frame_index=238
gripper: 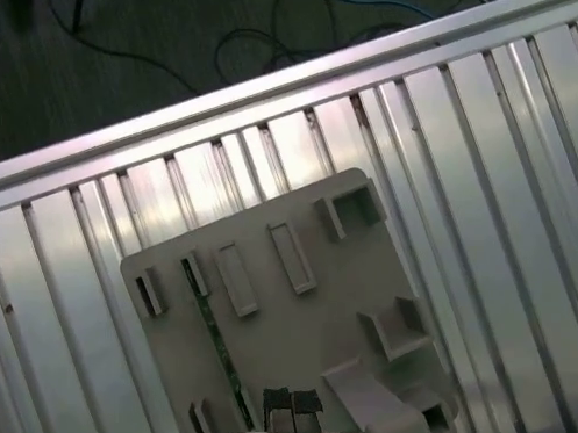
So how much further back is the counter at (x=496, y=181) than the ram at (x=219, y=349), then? 59 mm.
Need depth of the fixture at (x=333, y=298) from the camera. 363 mm.
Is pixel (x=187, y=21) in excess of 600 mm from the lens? Yes.
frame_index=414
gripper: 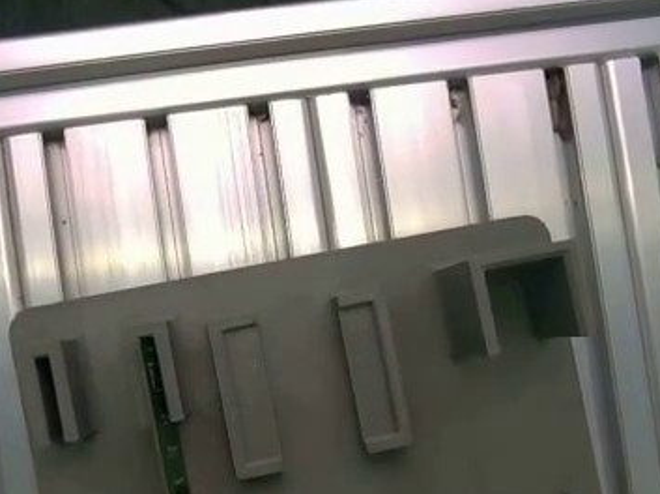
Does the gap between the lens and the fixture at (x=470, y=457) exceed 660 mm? No.
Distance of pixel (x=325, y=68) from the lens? 297 mm.
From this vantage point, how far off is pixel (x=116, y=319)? 267 mm.
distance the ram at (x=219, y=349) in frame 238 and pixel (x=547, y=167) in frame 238 306 mm.
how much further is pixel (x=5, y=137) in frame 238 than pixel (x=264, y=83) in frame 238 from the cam 762 mm.
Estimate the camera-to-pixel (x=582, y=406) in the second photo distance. 285 mm.
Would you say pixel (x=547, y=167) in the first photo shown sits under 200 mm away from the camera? No.
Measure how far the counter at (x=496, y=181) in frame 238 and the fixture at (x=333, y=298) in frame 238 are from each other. 168 mm.
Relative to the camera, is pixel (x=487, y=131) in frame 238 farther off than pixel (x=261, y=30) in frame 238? No.
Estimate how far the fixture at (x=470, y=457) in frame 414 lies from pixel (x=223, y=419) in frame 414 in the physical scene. 94 mm.
